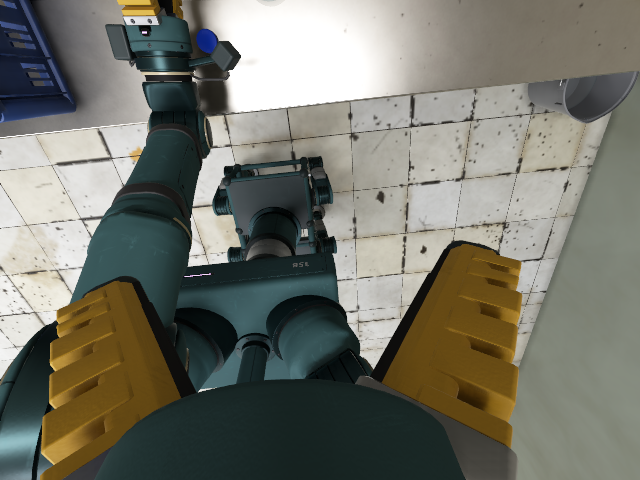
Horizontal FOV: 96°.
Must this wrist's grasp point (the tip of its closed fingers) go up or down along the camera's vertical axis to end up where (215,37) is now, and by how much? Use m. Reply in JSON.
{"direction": "up", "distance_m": 0.338}

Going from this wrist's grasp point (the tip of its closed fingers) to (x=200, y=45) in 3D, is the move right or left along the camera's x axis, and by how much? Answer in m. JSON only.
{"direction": "left", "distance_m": 0.180}

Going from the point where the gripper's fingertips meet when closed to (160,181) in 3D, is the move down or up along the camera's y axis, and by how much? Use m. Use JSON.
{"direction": "up", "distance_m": 0.075}

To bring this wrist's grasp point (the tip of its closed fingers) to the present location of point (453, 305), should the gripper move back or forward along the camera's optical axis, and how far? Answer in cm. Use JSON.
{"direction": "back", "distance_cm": 3.9}

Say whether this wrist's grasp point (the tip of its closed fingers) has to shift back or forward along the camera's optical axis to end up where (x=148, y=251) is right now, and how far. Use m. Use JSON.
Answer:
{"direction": "forward", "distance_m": 0.099}

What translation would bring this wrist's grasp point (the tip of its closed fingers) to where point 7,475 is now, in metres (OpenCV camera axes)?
(-0.148, 0.098, 0.029)

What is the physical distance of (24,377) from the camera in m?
0.152

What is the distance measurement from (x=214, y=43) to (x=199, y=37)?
0.076 ft

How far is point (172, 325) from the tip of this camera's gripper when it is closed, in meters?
0.148

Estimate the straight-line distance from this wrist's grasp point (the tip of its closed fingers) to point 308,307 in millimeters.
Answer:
458

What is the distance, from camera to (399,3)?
1.494 feet

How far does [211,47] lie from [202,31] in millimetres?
23

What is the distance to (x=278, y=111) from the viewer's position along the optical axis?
1.342 m

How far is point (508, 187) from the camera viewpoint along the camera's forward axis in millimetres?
1582

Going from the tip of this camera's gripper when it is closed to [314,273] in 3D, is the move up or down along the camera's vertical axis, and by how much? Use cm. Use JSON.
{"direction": "down", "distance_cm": 4.6}

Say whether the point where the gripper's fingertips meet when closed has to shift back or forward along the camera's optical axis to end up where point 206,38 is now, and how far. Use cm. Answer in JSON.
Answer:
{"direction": "forward", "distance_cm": 33.8}

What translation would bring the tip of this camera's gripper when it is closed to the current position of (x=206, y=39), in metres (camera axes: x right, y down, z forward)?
(-0.169, -0.335, 0.338)

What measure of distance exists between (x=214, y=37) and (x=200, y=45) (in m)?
0.026

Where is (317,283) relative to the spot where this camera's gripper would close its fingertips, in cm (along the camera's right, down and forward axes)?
(0.5, 6.4, 44.4)

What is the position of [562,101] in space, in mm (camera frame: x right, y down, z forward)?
(957, -547, 1142)
